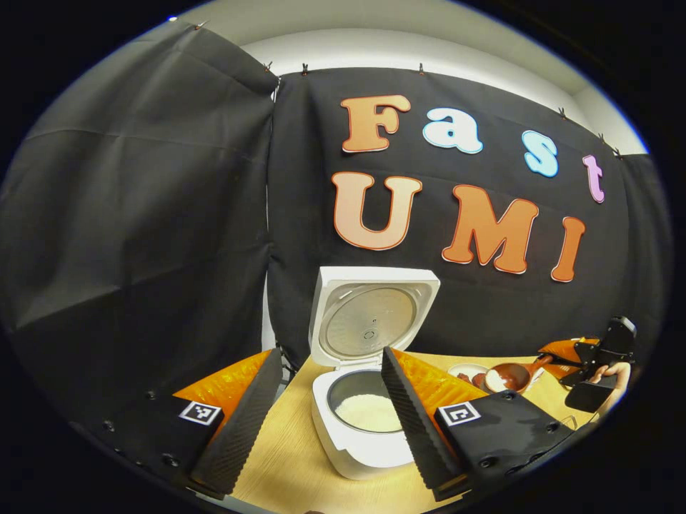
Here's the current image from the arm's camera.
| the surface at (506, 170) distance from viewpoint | 25 inches |
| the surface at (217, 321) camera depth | 26 inches |
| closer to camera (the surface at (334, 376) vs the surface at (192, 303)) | the surface at (334, 376) |
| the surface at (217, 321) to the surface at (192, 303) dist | 6 inches |
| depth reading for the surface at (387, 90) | 27 inches |
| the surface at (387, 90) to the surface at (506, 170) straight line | 23 inches |
